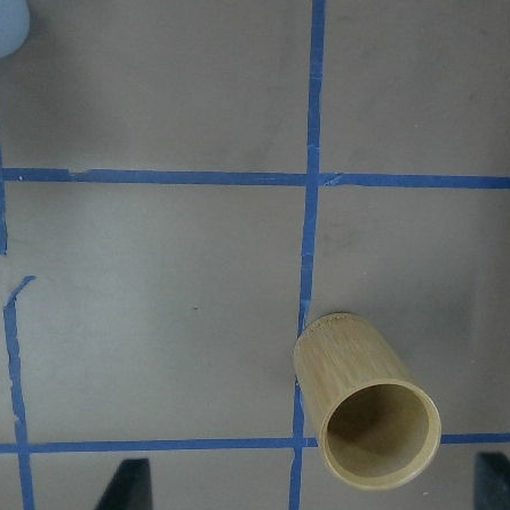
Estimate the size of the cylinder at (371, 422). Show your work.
Physical size ≈ 14.3 cm
Edges: (303, 332), (413, 477)
Size in the image = √((413 - 303)² + (477 - 332)²) = 182 px
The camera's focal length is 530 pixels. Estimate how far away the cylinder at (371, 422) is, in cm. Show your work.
Depth = focal length · physical size / size in the image = 530 · 14.3 / 182 = 41.6 cm
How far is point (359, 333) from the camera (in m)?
0.415
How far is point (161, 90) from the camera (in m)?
0.399
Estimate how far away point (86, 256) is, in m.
0.428
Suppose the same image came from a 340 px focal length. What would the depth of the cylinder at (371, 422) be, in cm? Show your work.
Depth = focal length · physical size / size in the image = 340 · 14.3 / 182 = 26.7 cm
